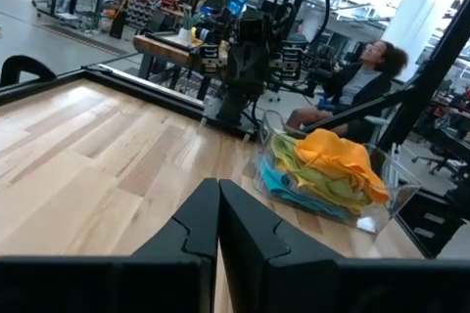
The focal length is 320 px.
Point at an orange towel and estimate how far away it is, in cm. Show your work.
Position in the image: (330, 155)
Endpoints: (302, 140), (381, 180)
Span in pixels = sqrt((381 - 302)^2 + (180 - 140)^2) = 89 px
True span ≈ 13.5 cm
Distance from the camera = focal length * true span / span in pixels = 320 * 13.5 / 89 = 48.5 cm
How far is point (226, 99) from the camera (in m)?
0.745
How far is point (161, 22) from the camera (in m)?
4.701
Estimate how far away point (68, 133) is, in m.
0.493
